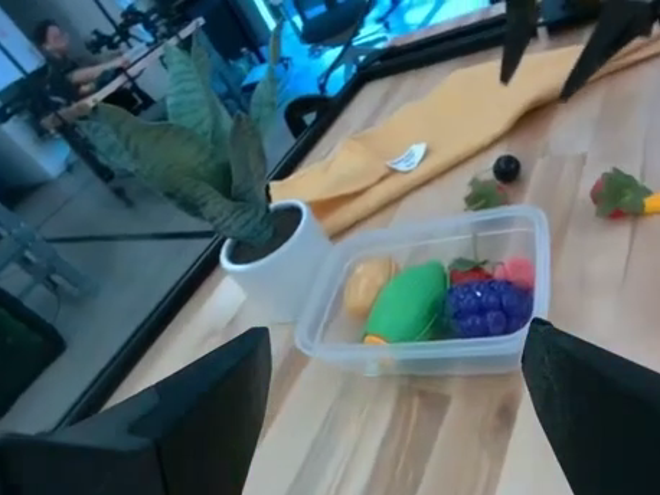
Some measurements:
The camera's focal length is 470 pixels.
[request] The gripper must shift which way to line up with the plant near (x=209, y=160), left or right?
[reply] left
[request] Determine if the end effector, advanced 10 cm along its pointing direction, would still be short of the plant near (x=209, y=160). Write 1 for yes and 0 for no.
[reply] 1
